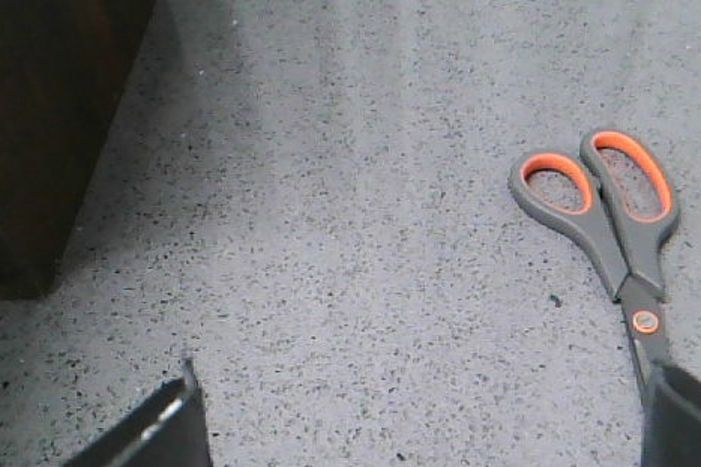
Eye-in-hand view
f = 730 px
L/R of the scissors near (623, 241) w.r.t. gripper: right
the scissors near (623, 241) z distance from camera: 0.34m
